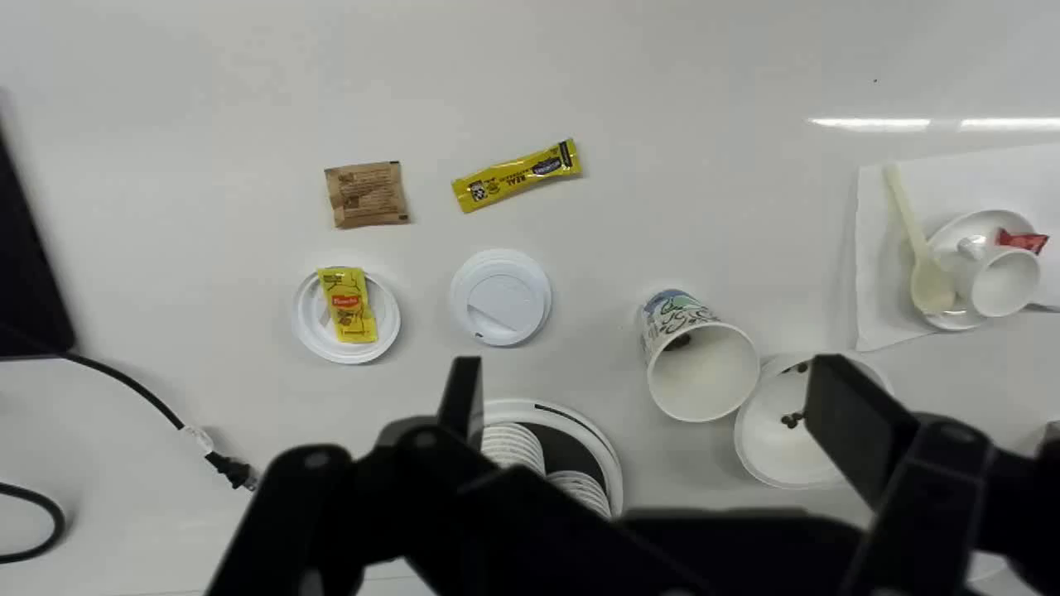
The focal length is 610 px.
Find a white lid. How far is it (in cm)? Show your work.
Position in the image: (502, 298)
Edge pixels: (466, 261), (537, 332)
Span in the image = √((537 − 466)² + (332 − 261)²) = 100 px
Real span ≈ 9.0 cm
Depth = focal length × real span / span in the image = 610 × 9.0 / 100 = 54.9 cm
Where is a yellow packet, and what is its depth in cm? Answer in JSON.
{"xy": [349, 306], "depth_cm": 53.8}
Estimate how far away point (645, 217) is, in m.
0.541
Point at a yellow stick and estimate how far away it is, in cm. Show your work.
Position in the image: (517, 176)
Edge pixels: (456, 197), (577, 156)
Span in the image = √((577 − 456)² + (197 − 156)²) = 128 px
Real span ≈ 10.9 cm
Depth = focal length × real span / span in the image = 610 × 10.9 / 128 = 51.9 cm
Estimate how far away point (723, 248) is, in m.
0.558
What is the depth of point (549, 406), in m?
0.594
